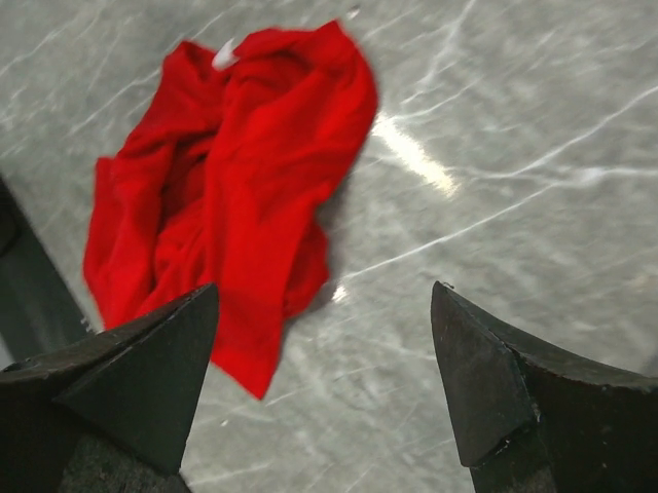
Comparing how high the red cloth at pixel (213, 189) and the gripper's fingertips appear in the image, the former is higher.
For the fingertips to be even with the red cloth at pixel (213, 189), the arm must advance 6.0 in.
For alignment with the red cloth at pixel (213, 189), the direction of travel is left.
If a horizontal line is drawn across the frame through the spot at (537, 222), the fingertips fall below it.
